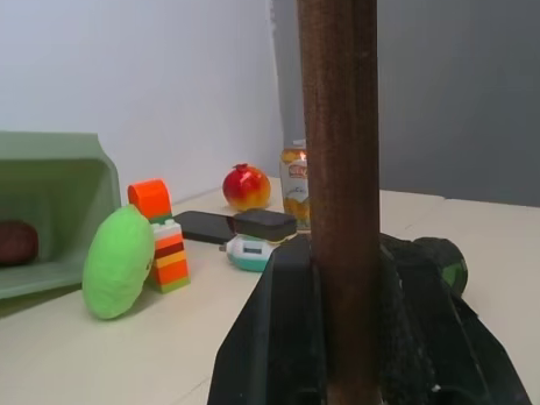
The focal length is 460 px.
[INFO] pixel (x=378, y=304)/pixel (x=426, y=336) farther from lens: pixel (x=378, y=304)
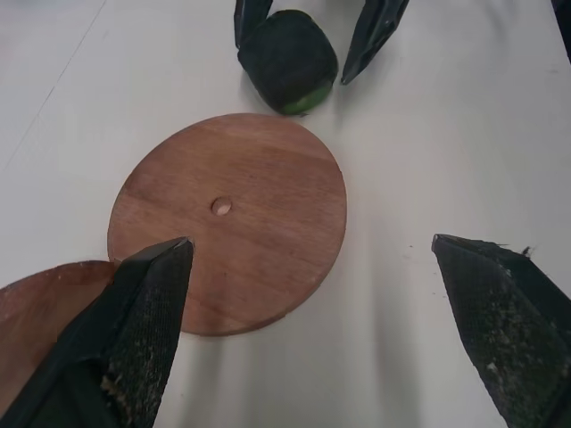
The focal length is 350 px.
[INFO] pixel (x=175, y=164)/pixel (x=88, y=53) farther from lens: pixel (x=88, y=53)
